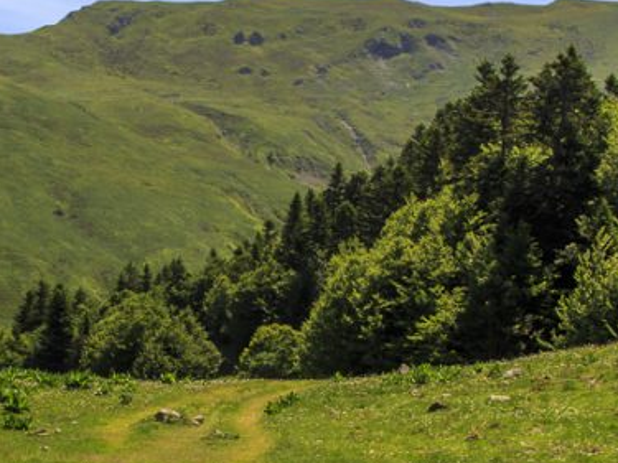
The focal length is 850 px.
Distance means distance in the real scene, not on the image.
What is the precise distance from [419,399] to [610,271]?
88.1 feet

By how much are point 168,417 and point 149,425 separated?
224 centimetres

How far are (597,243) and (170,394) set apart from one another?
3735 cm

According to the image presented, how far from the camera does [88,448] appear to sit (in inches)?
1501

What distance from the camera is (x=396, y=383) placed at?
171 ft

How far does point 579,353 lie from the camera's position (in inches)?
1975

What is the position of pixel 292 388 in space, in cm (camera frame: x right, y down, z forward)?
(-140, 1201, 6533)

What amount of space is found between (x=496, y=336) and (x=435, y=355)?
5551mm

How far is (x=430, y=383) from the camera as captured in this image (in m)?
50.4

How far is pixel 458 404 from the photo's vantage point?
41.9 m

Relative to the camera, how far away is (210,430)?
45.5m

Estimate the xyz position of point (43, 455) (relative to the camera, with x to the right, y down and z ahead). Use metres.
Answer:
(-11.38, 9.66, 35.06)

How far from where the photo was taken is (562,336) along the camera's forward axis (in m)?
70.9

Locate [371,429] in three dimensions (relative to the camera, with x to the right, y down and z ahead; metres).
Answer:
(2.82, 9.36, 40.81)

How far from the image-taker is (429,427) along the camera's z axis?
3820 cm

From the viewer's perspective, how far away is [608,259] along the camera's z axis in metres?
68.8

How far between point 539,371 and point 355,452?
14.2m
